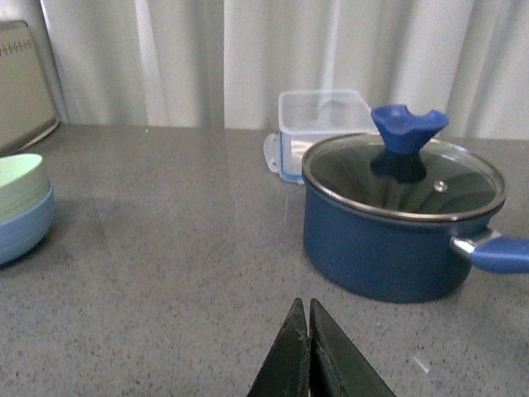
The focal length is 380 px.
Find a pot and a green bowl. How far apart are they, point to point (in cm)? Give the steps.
Pot: pixel (366, 224), depth: about 27.4 cm
Green bowl: pixel (4, 187), depth: about 30.3 cm
Gap in the image plane: about 28.8 cm
Depth gap = 30.3 - 27.4 = 2.9 cm
Distance = sqrt(gap in the image plane^2 + depth gap^2) = sqrt(28.8^2 + 2.9^2) = 28.9 cm
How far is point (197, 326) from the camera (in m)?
0.289
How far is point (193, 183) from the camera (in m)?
0.506
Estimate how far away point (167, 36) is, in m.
0.617
